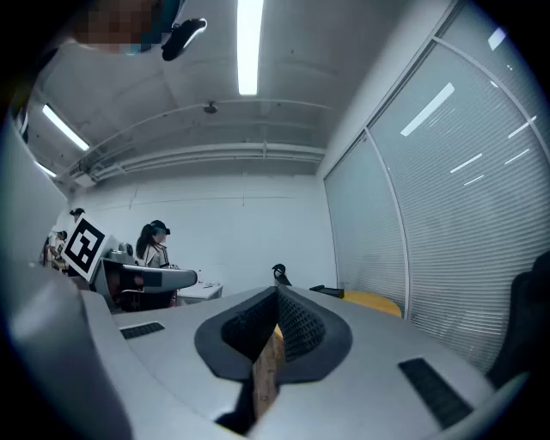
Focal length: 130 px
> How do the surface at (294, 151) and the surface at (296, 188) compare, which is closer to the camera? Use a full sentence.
Of the surface at (294, 151) and the surface at (296, 188), nearest the camera position is the surface at (294, 151).
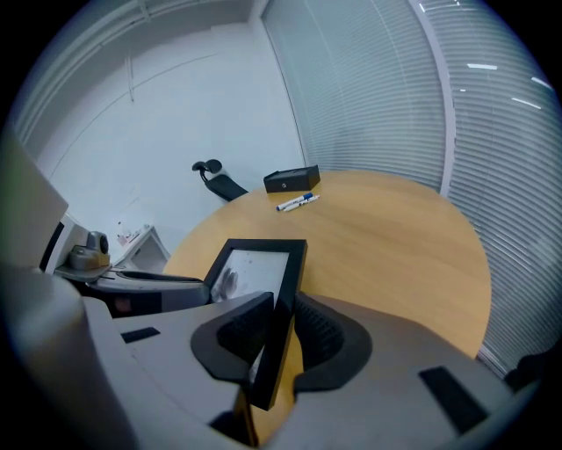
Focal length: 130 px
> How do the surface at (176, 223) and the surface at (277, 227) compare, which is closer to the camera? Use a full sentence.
Of the surface at (176, 223) and the surface at (277, 227), nearest the camera position is the surface at (277, 227).
